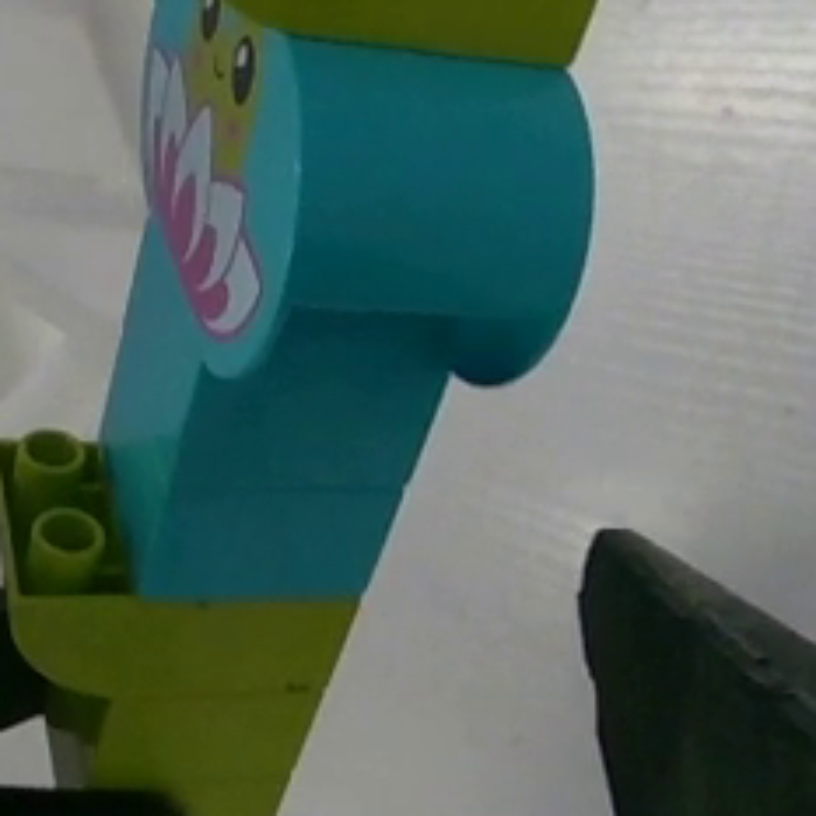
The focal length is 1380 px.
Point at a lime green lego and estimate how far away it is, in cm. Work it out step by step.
Pixel: (176, 698)
Opposite edges: (7, 579), (308, 721)
Size in pixels = √((308 − 7)² + (721 − 579)²) = 333 px
Physical size ≈ 4.6 cm
Distance from the camera = focal length × physical size ÷ size in pixels = 1380 × 4.6 ÷ 333 = 19.1 cm
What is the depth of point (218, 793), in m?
0.199
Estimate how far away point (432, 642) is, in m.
0.349
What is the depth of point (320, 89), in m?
0.124
